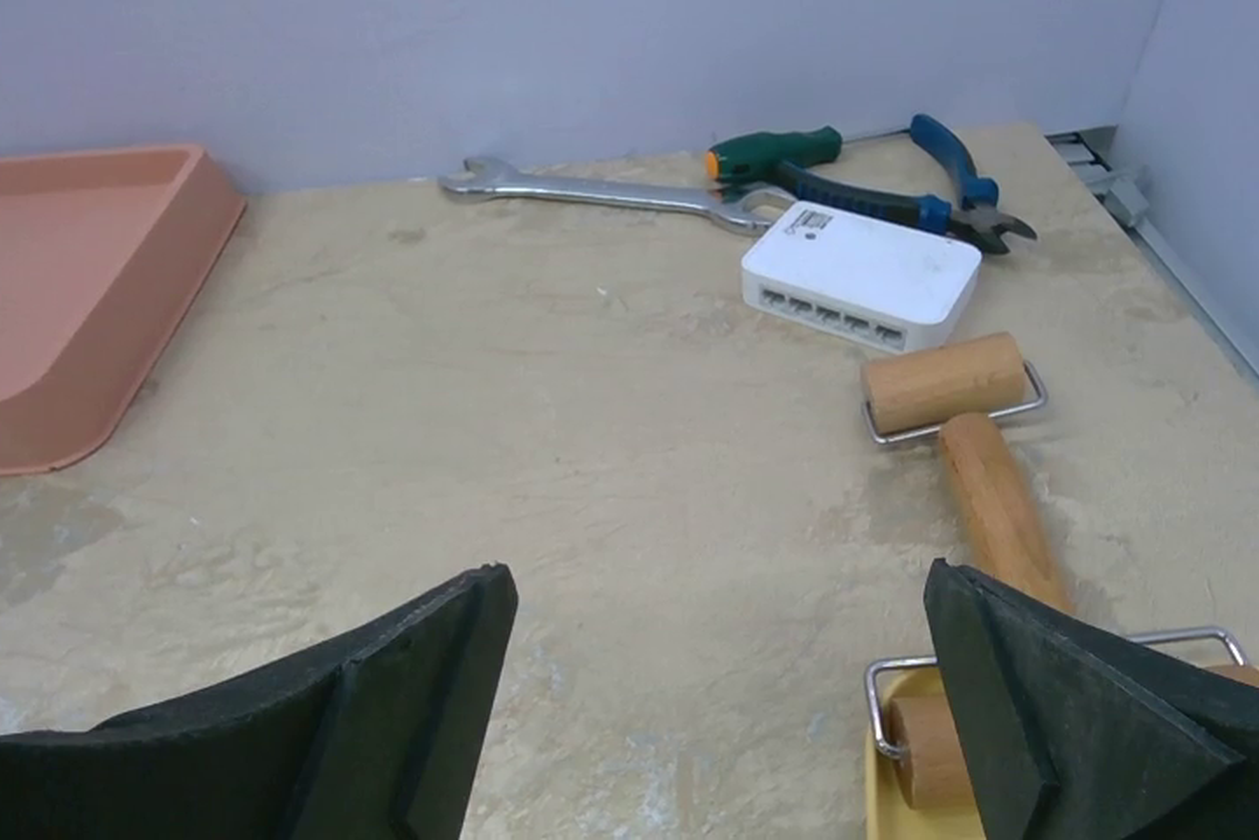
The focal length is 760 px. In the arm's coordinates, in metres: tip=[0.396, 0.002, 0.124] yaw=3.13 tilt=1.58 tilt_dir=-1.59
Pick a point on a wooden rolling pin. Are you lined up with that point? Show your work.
Wooden rolling pin: pixel (1011, 555)
Where the gripper would land if lowered straight down: (749, 773)
Error right in the picture: about 0.089 m
Error up in the picture: about 0.060 m
Picture right, in the arm's axes = (cos(yaw), sin(yaw)) = (cos(3.13), sin(3.13)) = (-1.000, 0.012)
Picture up, in the arm's axes = (-sin(yaw), cos(yaw)) = (-0.012, -1.000)
Move = error right * picture right + error up * picture up = 0.089 * (-1.000, 0.012) + 0.060 * (-0.012, -1.000) = (-0.090, -0.059) m
Target = tip + move = (0.396, 0.002) + (-0.090, -0.059) = (0.306, -0.057) m
Length of the move = sqrt((-0.090)^2 + (-0.059)^2) = 0.108 m
Lined up (within 0.02 m)? 0.108 >= 0.02, so no
